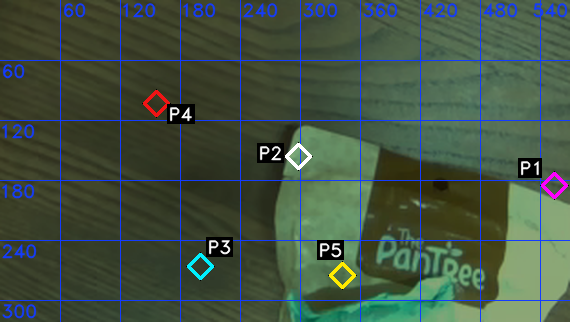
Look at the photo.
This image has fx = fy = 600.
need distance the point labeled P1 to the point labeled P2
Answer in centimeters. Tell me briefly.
Roughly 14.0 cm in a straight line.
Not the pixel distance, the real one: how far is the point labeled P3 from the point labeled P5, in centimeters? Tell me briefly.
~8.4 cm
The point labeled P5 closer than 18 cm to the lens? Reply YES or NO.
NO
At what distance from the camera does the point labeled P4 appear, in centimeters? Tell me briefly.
Roughly 32.1 cm.
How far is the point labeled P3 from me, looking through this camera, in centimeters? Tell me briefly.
I'd estimate 32.9 cm.
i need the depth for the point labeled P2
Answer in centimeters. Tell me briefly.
Maybe 29.8 cm.
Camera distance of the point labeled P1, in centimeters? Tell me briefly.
I'd estimate 32.0 cm.
